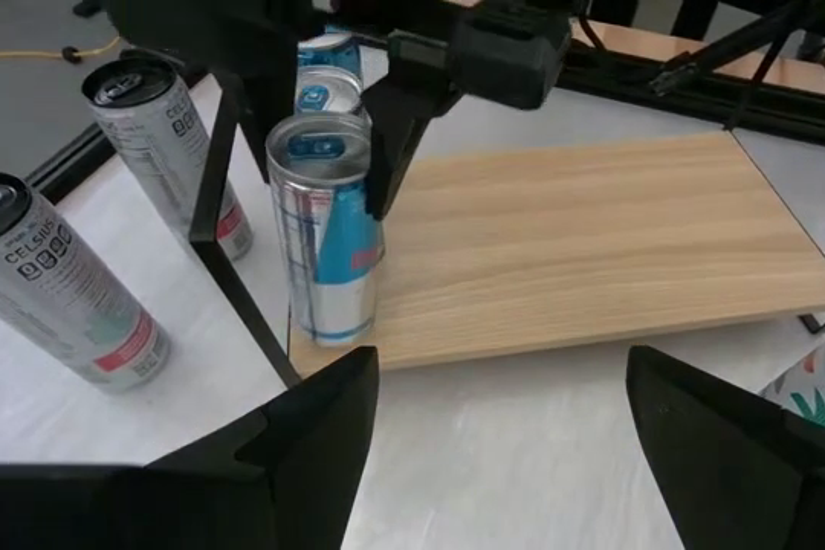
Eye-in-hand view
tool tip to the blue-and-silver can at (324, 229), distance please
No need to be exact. About 6 inches.
